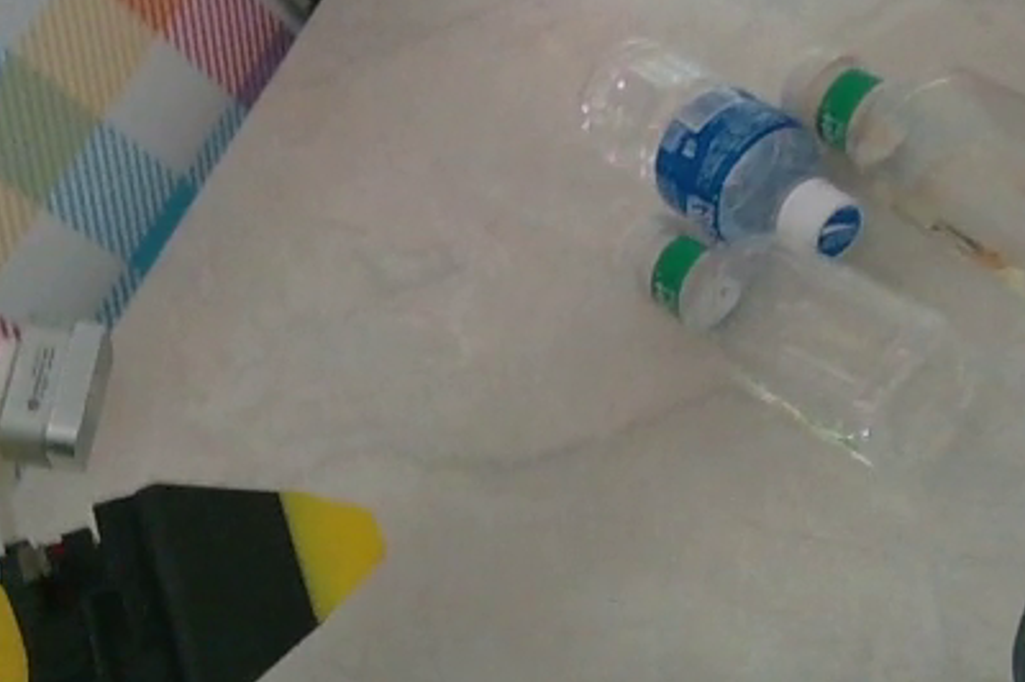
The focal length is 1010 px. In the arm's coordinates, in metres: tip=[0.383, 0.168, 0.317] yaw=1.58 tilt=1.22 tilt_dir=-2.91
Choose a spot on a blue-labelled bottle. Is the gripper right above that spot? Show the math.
Blue-labelled bottle: at (729, 157)
Spot straight below the gripper: below the image
Offset right in the image ≈ -0.030 m
Offset up in the image ≈ 0.275 m
Image right, in the arm's axes = (cos(yaw), sin(yaw)) = (cos(1.58), sin(1.58)) = (-0.009, 1.000)
Image up, in the arm's axes = (-sin(yaw), cos(yaw)) = (-1.000, -0.009)
Move = offset right * image right + offset up * image up = -0.030 * (-0.009, 1.000) + 0.275 * (-1.000, -0.009) = (-0.275, -0.032) m
Goal = tip + move = (0.383, 0.168) + (-0.275, -0.032) = (0.108, 0.136) m
Length of the move = sqrt((-0.275)^2 + (-0.032)^2) = 0.277 m
Lined up (within 0.02 m)? 0.277 >= 0.02, so no
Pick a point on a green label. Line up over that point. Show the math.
Green label: at (854, 85)
Spot straight below the gripper: below the image
Offset right in the image ≈ 0.026 m
Offset up in the image ≈ 0.298 m
Image right, in the arm's axes = (cos(yaw), sin(yaw)) = (cos(1.58), sin(1.58)) = (-0.009, 1.000)
Image up, in the arm's axes = (-sin(yaw), cos(yaw)) = (-1.000, -0.009)
Move = offset right * image right + offset up * image up = 0.026 * (-0.009, 1.000) + 0.298 * (-1.000, -0.009) = (-0.298, 0.023) m
Goal = tip + move = (0.383, 0.168) + (-0.298, 0.023) = (0.085, 0.191) m
Length of the move = sqrt((-0.298)^2 + 0.023^2) = 0.299 m
Already lined up (within 0.02 m)? 0.299 >= 0.02, so no
